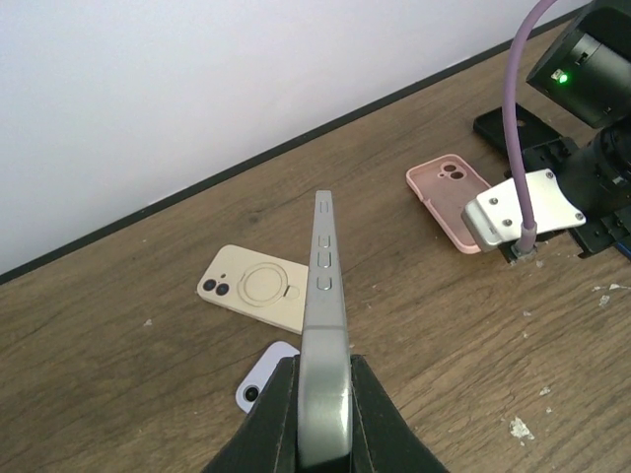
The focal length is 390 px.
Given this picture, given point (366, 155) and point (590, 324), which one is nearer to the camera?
point (590, 324)

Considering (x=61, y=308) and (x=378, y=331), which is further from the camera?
(x=61, y=308)

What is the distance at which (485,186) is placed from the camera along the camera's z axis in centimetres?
47.7

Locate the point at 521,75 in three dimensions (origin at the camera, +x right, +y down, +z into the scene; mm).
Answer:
(316, -258, 599)

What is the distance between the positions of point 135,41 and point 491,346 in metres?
0.489

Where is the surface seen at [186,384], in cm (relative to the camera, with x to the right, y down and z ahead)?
(-13.8, 15.1, 39.9)

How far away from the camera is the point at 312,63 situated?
0.536 m

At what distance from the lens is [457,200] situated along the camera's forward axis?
0.476 m

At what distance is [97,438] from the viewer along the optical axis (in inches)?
15.06

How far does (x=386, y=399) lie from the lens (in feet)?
0.233

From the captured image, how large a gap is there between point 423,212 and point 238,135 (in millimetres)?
289

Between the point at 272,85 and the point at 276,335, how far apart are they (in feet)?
1.109

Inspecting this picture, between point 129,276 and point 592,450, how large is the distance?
20.33 inches

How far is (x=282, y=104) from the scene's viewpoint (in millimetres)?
562

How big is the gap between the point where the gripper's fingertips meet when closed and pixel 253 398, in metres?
0.306

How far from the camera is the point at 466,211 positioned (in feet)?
1.013

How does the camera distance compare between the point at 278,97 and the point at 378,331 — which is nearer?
the point at 378,331

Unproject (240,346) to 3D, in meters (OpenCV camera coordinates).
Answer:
(-0.085, 0.115, 0.415)

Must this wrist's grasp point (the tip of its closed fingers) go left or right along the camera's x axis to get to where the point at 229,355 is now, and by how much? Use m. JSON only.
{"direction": "left", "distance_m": 0.097}

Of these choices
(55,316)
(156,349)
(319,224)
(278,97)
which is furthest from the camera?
(278,97)

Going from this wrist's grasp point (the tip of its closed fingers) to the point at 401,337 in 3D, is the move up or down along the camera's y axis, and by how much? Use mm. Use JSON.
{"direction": "down", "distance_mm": 65}

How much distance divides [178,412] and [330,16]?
1.649 ft

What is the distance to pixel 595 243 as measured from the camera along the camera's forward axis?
0.990 feet

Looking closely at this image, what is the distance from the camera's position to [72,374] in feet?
1.394

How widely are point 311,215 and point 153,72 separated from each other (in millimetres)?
252

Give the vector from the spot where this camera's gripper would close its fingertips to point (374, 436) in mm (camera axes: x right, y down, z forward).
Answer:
(8, -4, -36)

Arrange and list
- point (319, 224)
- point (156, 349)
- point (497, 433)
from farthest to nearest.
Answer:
point (156, 349) > point (497, 433) > point (319, 224)
